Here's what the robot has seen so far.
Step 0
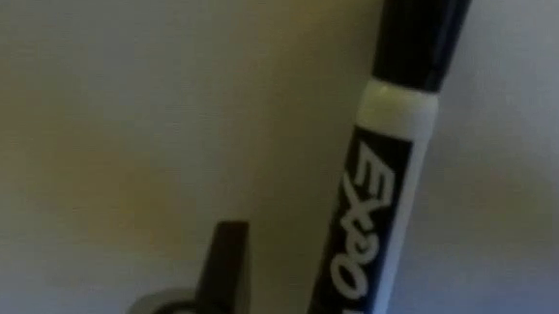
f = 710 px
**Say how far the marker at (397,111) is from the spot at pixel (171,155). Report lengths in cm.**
5 cm

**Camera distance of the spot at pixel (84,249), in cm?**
17 cm

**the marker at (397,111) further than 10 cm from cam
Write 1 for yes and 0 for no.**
1

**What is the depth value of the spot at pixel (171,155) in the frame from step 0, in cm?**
16 cm

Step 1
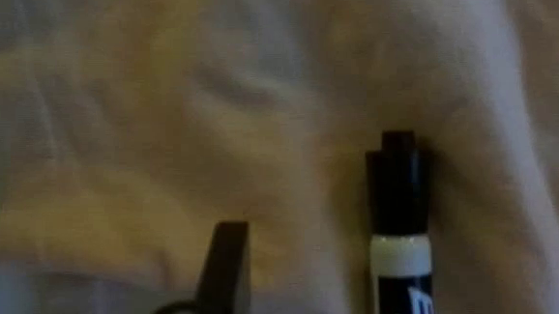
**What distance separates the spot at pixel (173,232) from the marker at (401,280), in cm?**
7 cm

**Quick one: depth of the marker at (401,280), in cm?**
20 cm

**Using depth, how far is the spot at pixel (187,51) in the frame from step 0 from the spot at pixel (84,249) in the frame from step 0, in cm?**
5 cm

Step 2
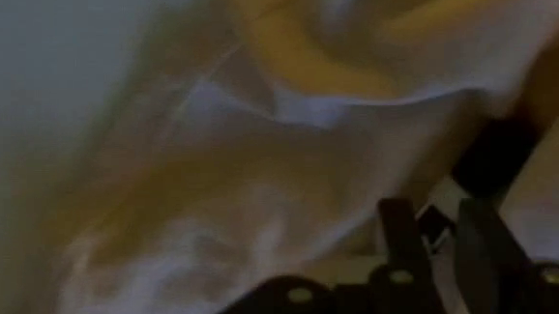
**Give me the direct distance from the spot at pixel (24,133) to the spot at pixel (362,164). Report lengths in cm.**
14 cm

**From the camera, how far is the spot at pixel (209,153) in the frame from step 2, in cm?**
27 cm

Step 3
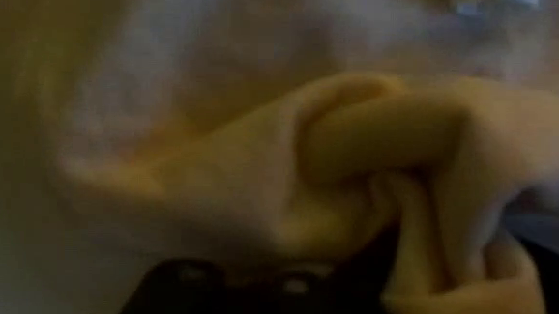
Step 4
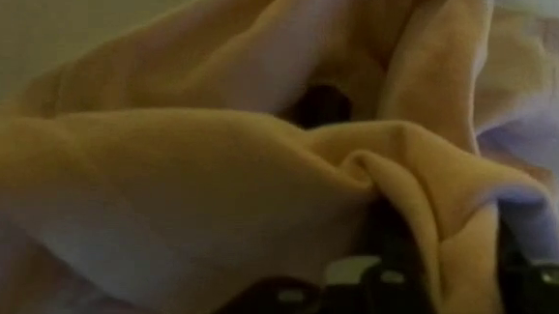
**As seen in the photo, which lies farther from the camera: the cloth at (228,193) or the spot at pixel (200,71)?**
The spot at pixel (200,71)

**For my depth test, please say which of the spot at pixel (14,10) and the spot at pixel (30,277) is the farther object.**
The spot at pixel (14,10)

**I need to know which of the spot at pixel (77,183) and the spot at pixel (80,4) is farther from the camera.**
The spot at pixel (80,4)

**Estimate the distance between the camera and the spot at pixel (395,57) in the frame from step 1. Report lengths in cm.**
20 cm

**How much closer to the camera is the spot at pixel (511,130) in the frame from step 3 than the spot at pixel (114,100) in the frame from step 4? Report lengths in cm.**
9 cm

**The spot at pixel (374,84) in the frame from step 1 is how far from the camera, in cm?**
20 cm

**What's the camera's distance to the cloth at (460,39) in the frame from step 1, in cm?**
19 cm

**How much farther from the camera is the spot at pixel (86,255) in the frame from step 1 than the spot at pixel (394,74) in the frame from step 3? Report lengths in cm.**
8 cm

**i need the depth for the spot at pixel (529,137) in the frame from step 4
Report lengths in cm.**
27 cm

